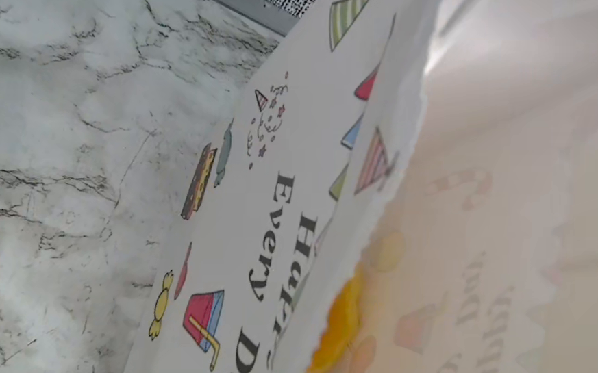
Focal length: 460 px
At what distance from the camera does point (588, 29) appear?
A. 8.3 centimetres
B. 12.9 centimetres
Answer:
B
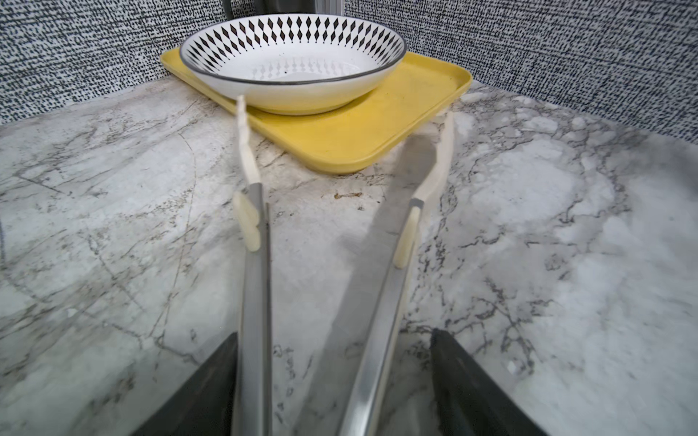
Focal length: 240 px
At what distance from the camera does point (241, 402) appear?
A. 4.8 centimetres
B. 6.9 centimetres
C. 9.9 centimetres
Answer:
B
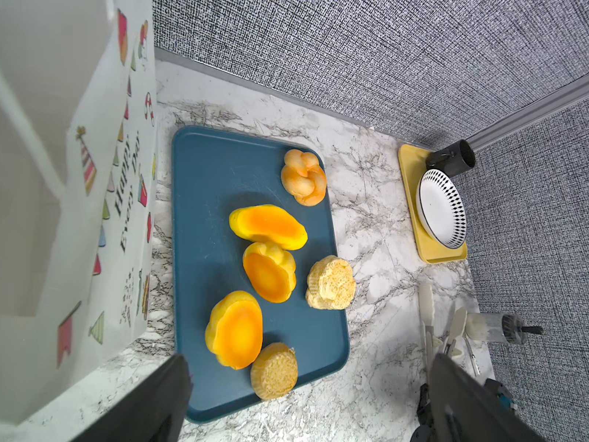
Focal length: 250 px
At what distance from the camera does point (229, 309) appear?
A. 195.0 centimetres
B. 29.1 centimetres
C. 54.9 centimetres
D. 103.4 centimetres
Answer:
B
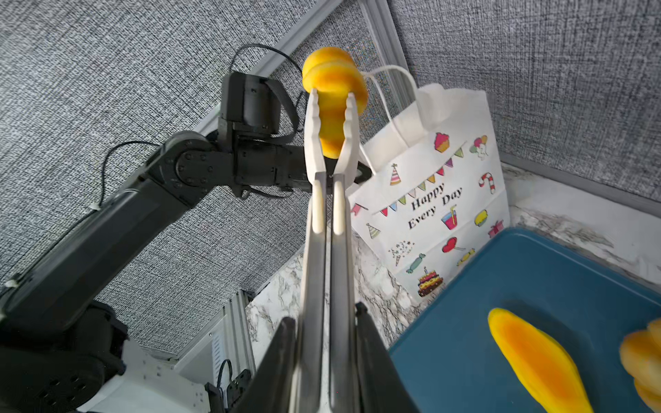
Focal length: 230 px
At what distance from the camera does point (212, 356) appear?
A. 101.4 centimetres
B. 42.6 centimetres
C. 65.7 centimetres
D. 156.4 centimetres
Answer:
C
